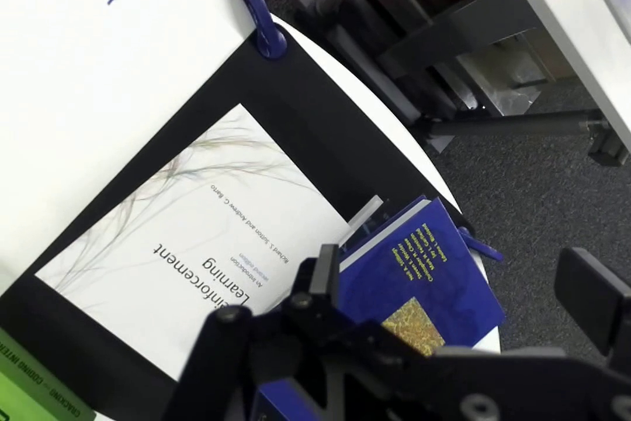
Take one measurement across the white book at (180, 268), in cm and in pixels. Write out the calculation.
Physical size: about 23.6 cm
Opposite edges: (108, 329), (298, 169)
Size in pixels = sqrt((298 - 108)^2 + (329 - 169)^2) = 248 px
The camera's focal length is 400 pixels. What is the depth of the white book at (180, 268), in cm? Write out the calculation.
Depth = focal length * physical size / size in pixels = 400 * 23.6 / 248 = 38.1 cm
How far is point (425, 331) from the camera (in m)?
0.44
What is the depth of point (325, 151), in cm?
45.8
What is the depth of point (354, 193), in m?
0.48
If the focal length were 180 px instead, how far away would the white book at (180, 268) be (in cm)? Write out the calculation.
Depth = focal length * physical size / size in pixels = 180 * 23.6 / 248 = 17.1 cm
